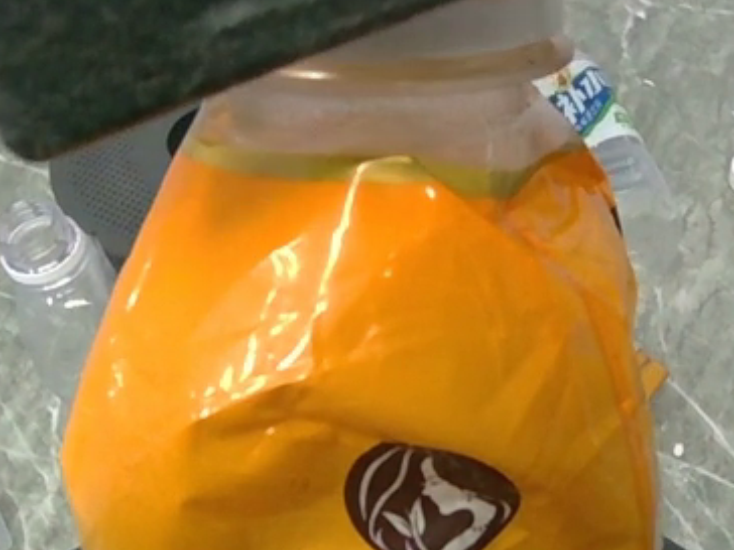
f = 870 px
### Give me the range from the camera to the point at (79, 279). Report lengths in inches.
Approx. 14.0 inches.

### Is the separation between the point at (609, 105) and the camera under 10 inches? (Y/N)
N.

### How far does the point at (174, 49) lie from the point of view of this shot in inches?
Approx. 2.0 inches.

